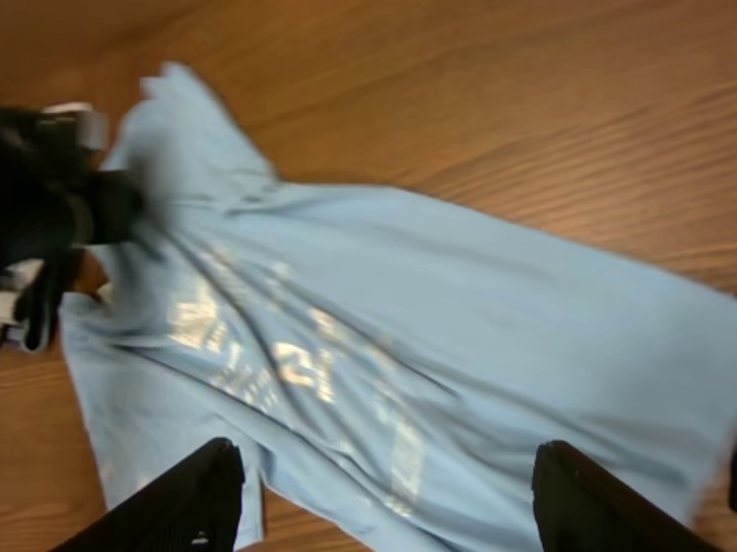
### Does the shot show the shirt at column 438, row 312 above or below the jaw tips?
Above.

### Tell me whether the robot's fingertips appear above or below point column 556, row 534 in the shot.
Above.

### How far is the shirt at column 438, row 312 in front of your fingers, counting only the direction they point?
Approx. 324 mm.

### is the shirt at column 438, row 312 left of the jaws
No.

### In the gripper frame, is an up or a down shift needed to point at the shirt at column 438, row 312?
Down.

